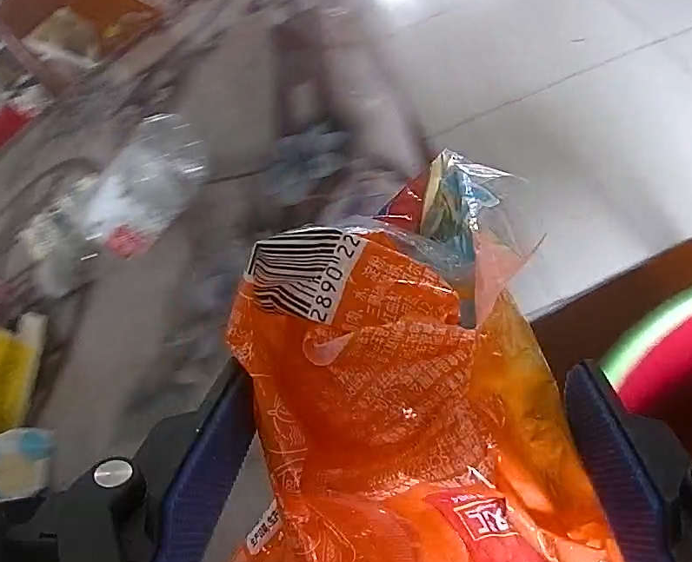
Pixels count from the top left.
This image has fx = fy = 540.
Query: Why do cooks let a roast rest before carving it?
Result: Resting helps the meat hold on to its juices when it is sliced.
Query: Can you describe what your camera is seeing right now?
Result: My gripper is around a crinkled, shiny orange plastic package with a barcode, above a blurry patterned surface with scattered items and a pale tiled floor beyond.
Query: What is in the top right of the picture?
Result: A pale tiled floor
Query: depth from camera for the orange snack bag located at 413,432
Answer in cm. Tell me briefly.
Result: 9.2 cm.
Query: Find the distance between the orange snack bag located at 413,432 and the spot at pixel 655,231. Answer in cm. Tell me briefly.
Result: Estimated: 104.9 cm.
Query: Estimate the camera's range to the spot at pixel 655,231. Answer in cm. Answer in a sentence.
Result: That's 94.2 cm.
